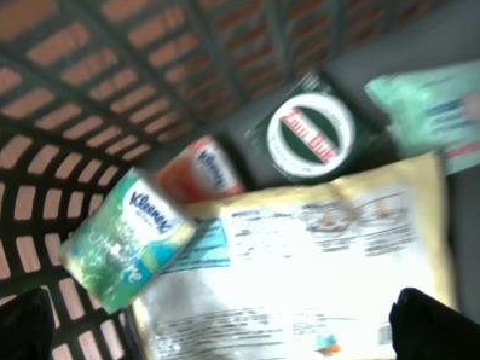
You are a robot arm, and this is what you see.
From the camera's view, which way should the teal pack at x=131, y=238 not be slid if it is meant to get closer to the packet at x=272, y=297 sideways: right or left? Left
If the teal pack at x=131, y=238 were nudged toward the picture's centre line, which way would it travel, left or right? Right
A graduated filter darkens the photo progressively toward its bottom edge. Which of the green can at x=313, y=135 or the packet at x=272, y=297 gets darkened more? The packet
